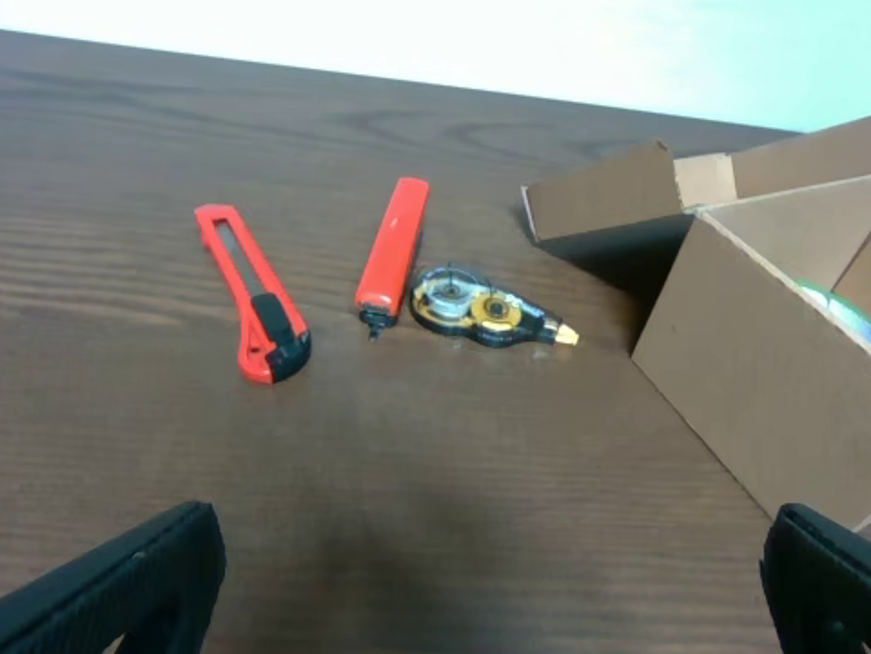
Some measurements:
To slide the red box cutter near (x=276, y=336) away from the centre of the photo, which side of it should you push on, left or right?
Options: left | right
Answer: right
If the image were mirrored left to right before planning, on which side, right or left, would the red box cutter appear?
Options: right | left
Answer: right
